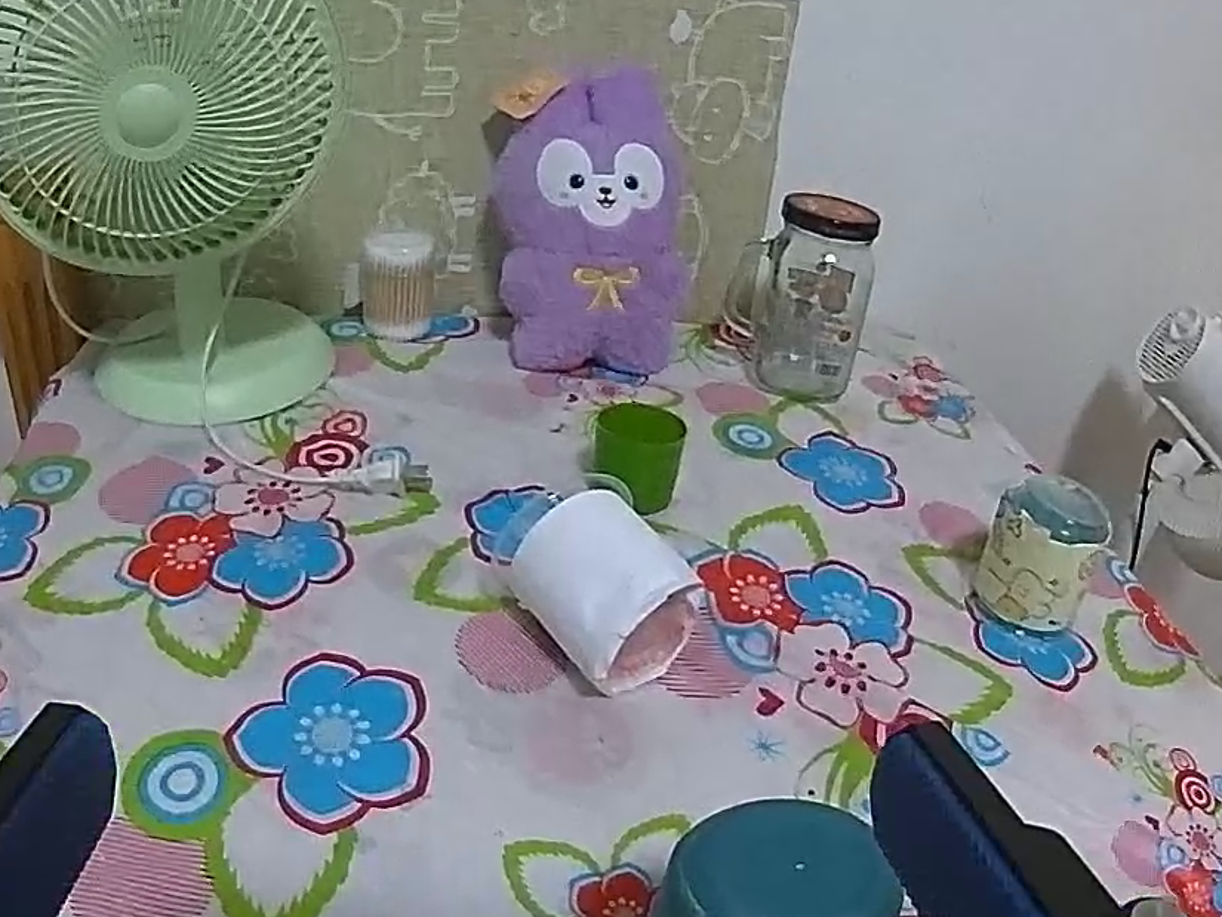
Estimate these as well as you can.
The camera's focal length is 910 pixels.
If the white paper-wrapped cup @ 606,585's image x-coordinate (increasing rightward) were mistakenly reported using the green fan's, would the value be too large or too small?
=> Too small
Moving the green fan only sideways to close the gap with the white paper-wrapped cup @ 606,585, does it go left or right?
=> Right
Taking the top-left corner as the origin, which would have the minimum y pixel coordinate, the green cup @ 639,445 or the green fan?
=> The green fan
